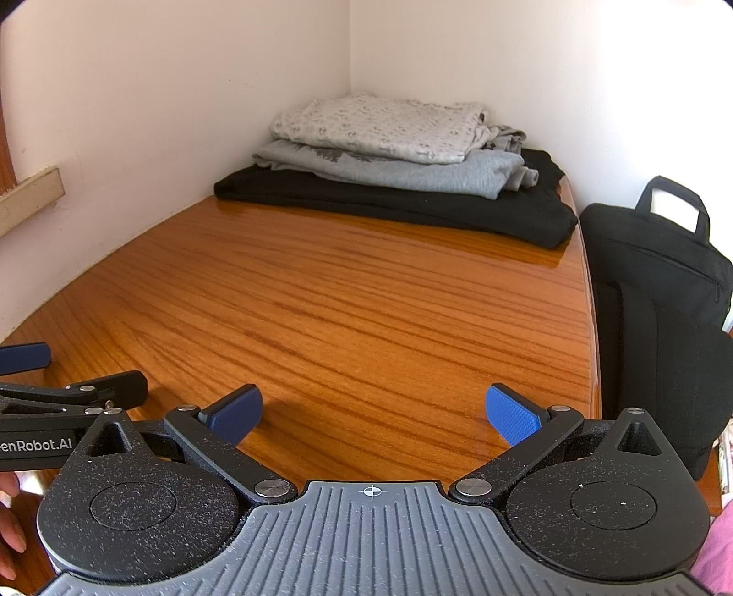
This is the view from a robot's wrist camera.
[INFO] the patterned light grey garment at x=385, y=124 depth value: 15.5 in
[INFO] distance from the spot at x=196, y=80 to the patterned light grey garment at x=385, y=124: 9.5 in
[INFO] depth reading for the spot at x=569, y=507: 1.8 in
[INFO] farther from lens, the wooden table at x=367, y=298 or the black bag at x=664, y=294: the black bag
